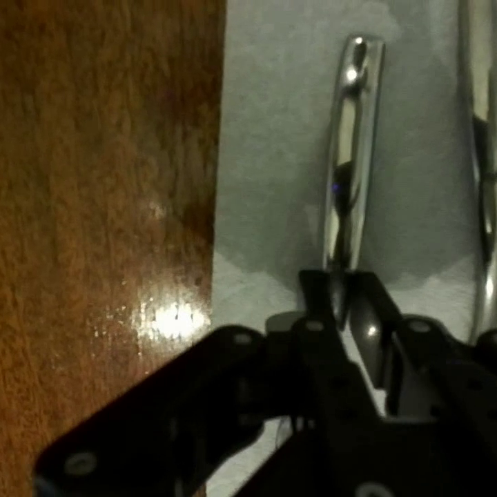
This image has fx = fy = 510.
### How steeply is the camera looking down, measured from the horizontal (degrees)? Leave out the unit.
73

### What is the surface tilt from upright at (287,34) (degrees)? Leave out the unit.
85

